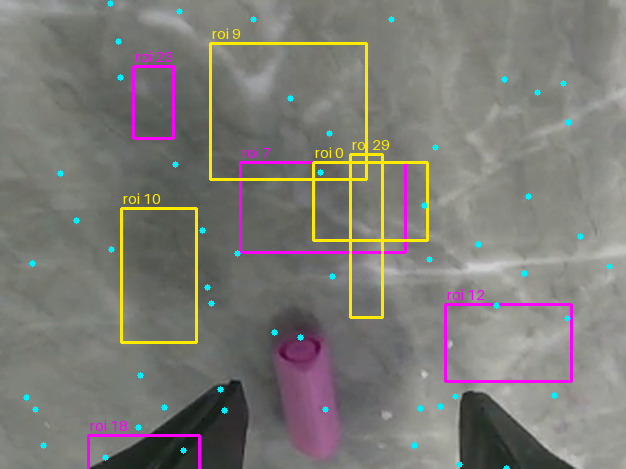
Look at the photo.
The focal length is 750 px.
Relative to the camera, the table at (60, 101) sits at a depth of 5.3 in.
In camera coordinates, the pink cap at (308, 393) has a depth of 6.7 in.
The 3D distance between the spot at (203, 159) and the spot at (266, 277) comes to 1.2 in.
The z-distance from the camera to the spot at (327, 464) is 7.6 in.
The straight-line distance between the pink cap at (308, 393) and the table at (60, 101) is 3.2 in.
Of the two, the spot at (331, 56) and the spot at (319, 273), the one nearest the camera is the spot at (331, 56).
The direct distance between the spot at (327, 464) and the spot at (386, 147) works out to 3.6 in.
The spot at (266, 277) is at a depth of 6.3 in.
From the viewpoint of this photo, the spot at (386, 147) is 5.9 in away.
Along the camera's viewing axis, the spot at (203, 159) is 5.7 in out.
